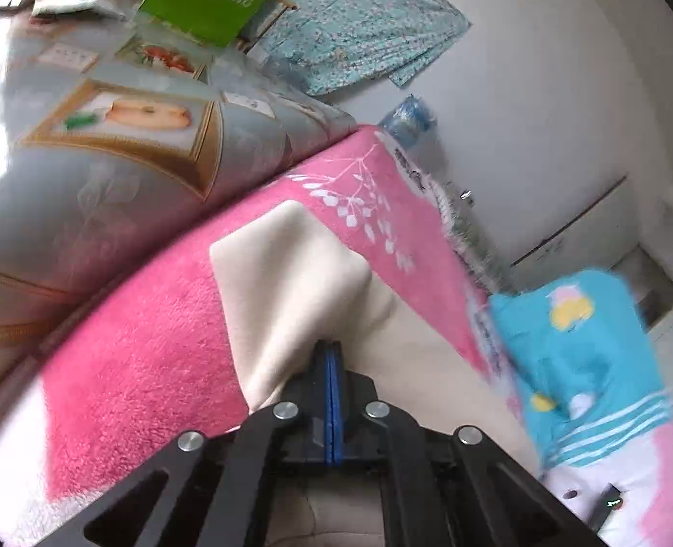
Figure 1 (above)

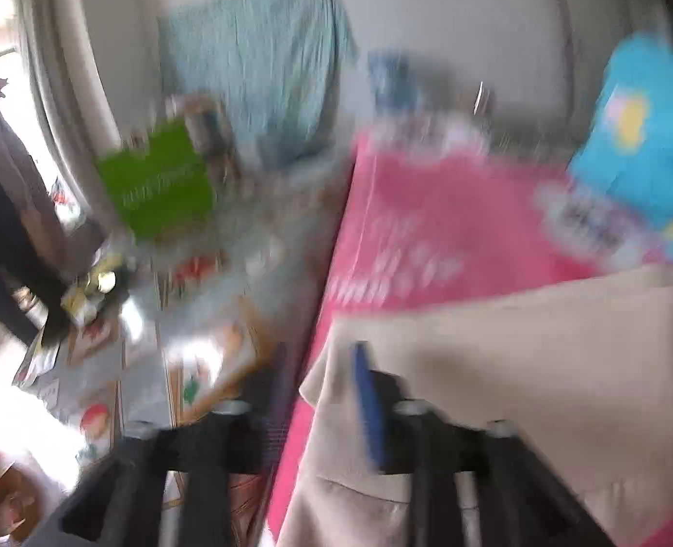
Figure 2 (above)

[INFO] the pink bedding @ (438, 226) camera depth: 0.35 m
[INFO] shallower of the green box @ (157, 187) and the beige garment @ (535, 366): The beige garment
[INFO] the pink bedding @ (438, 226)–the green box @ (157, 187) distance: 0.57 m
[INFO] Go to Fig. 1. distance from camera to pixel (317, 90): 1.67 m
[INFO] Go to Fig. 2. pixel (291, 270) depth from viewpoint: 0.34 m
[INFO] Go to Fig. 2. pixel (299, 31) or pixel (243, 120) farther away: Pixel (243, 120)
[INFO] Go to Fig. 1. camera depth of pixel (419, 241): 0.40 m
